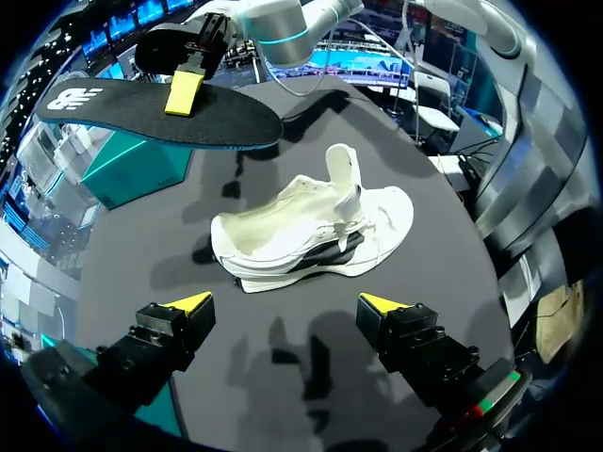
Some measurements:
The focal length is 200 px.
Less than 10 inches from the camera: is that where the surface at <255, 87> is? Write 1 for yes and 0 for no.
0
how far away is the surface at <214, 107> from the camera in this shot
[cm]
13.8 centimetres
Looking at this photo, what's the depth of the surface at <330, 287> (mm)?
270 millimetres
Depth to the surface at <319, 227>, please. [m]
0.195 metres
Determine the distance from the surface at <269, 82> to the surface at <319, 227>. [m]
0.875 metres
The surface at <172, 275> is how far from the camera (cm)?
29.1 centimetres
